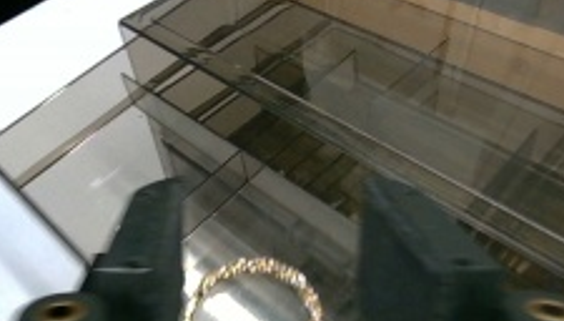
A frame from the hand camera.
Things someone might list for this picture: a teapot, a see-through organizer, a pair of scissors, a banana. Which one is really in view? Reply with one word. Organizer
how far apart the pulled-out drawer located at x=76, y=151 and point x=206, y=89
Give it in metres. About 0.067 m, straight-line.
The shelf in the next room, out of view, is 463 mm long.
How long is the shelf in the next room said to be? 463 mm
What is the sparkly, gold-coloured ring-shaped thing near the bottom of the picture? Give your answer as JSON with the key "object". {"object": "bracelet"}
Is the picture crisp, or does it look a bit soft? A bit soft and blurry
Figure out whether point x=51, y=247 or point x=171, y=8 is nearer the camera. Going with point x=171, y=8.
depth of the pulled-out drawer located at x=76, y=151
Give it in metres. The camera is 0.227 m from the pulled-out drawer located at x=76, y=151.
